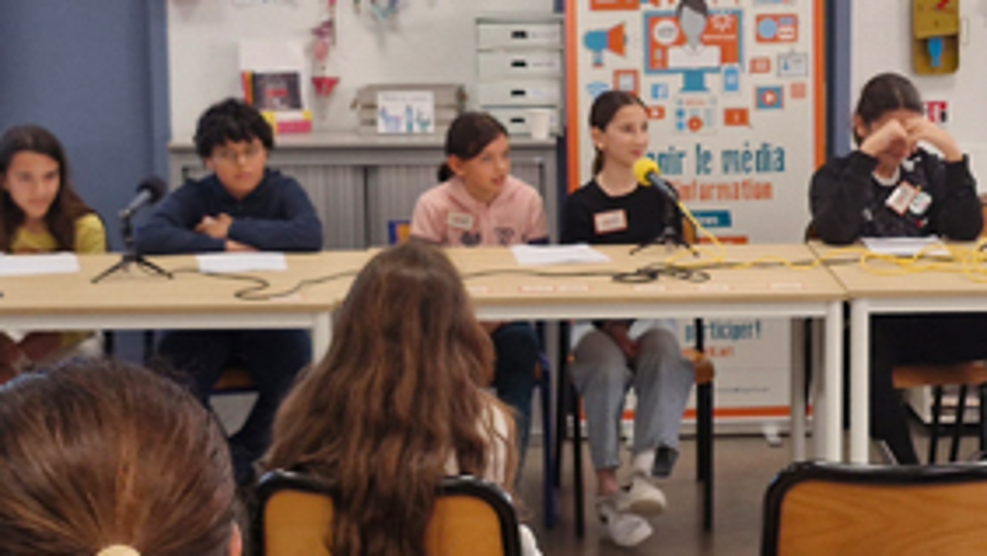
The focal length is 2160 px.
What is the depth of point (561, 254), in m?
5.422
